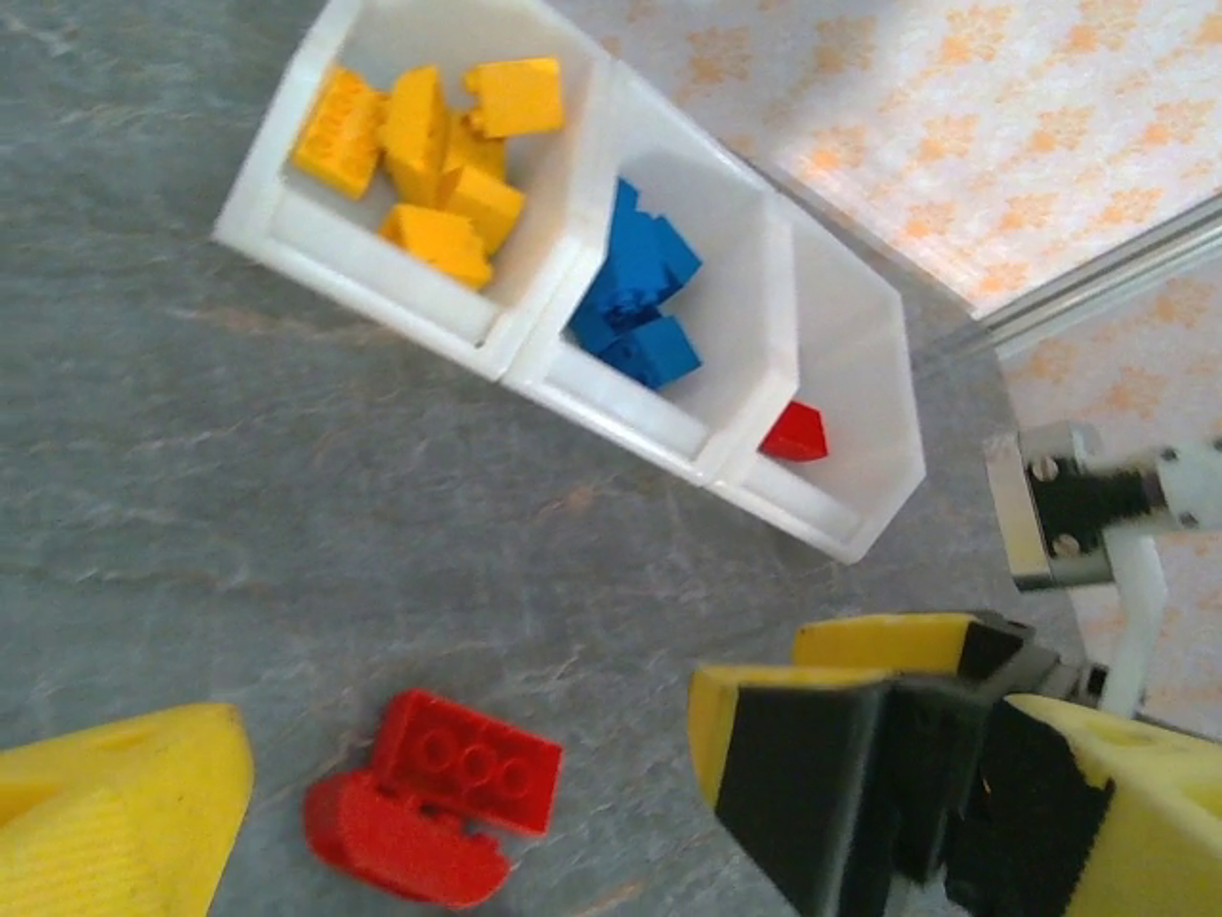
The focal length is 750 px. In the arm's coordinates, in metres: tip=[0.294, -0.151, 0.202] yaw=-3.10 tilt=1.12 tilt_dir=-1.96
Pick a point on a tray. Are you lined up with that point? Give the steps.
Tray: at (497, 354)
Going straight down, the gripper lands at: (209, 817)
Error right in the image ≈ 0.062 m
Error up in the image ≈ 0.177 m
Image right, in the arm's axes = (cos(yaw), sin(yaw)) = (cos(-3.10), sin(-3.10)) = (-0.999, -0.042)
Image up, in the arm's axes = (-sin(yaw), cos(yaw)) = (0.042, -0.999)
Move = error right × image right + error up × image up = 0.062 × (-0.999, -0.042) + 0.177 × (0.042, -0.999) = (-0.055, -0.179) m
Target = tip + move = (0.294, -0.151) + (-0.055, -0.179) = (0.239, -0.330) m
Length of the move = √((-0.055)² + (-0.179)²) = 0.187 m
Lined up (within 0.02 m)? 0.187 ≥ 0.02, so no
